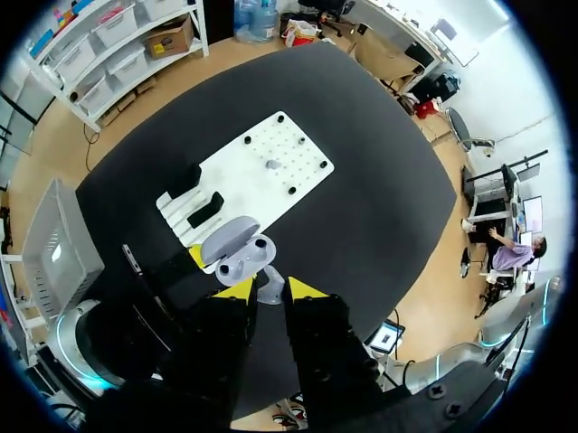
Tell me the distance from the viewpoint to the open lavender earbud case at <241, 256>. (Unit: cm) Around 13.4 centimetres
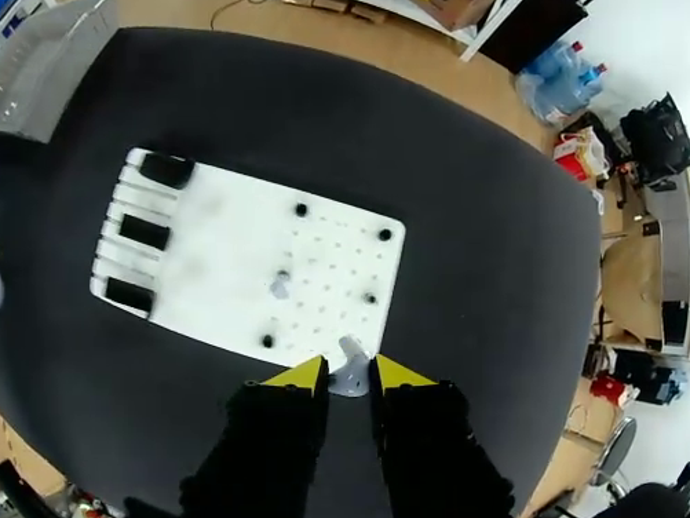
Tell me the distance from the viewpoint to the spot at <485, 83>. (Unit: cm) Around 125.8 centimetres
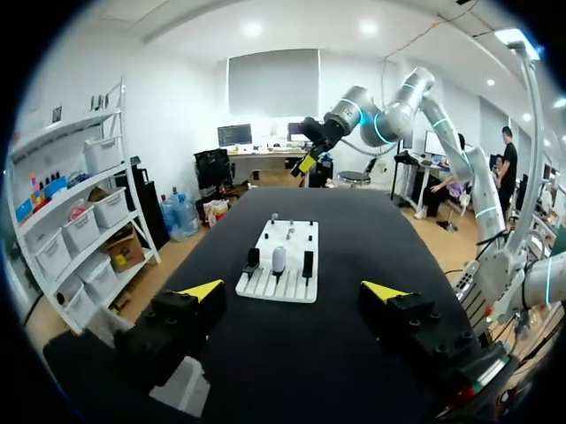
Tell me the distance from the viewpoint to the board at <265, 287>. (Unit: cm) Around 34.6 centimetres
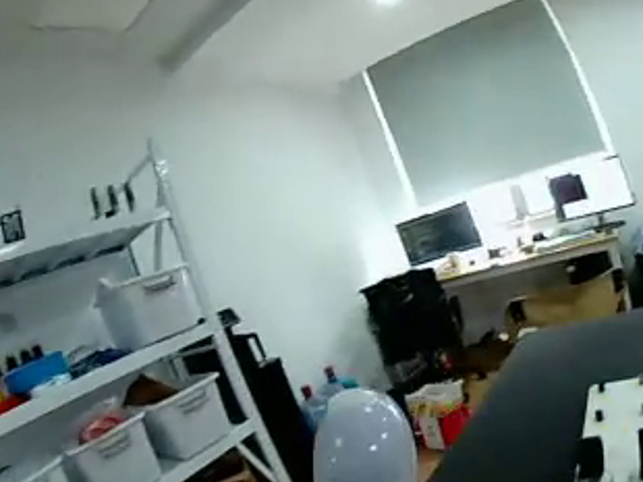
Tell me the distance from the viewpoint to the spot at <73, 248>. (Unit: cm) Around 144.3 centimetres
